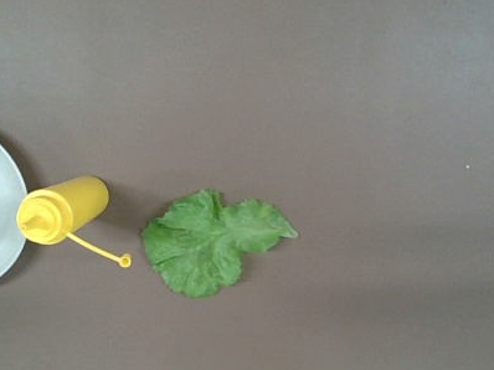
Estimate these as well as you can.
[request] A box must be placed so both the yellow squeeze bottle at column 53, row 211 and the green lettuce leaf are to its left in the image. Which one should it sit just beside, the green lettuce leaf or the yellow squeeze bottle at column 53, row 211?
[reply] the green lettuce leaf
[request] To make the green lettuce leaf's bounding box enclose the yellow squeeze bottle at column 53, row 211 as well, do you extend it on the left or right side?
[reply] left
